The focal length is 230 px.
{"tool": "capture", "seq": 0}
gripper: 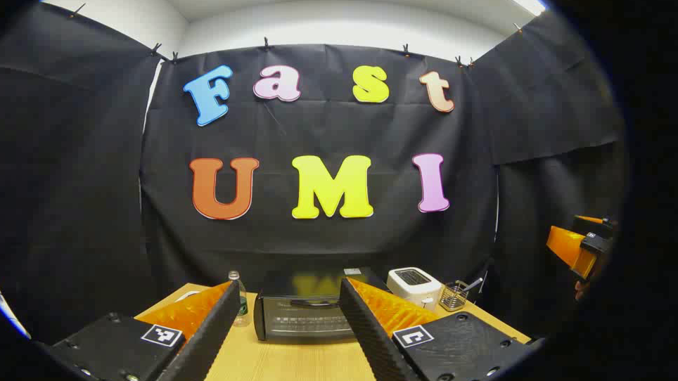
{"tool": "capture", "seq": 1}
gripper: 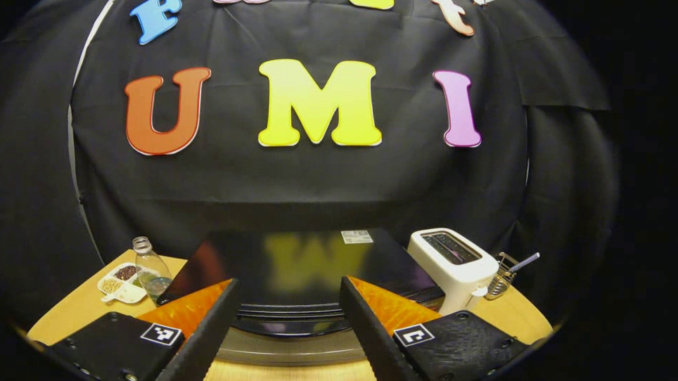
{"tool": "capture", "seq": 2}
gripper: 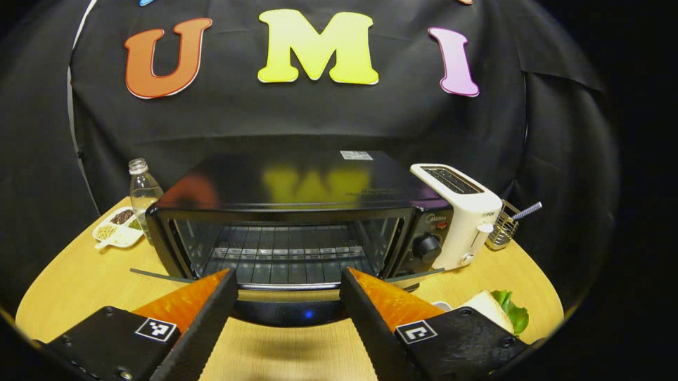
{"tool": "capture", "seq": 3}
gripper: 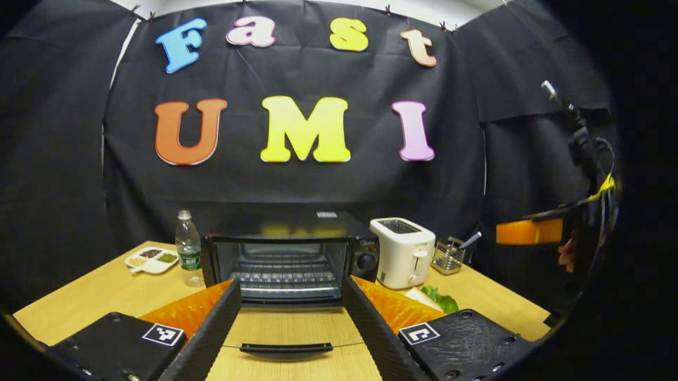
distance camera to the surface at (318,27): 31 inches
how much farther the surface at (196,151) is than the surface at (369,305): 23 inches
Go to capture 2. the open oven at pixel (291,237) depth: 14 inches
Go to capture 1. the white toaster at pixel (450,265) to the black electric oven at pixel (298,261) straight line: 9 inches
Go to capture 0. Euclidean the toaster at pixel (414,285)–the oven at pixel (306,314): 12 inches
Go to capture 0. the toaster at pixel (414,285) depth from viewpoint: 22 inches
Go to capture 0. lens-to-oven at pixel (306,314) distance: 17 inches
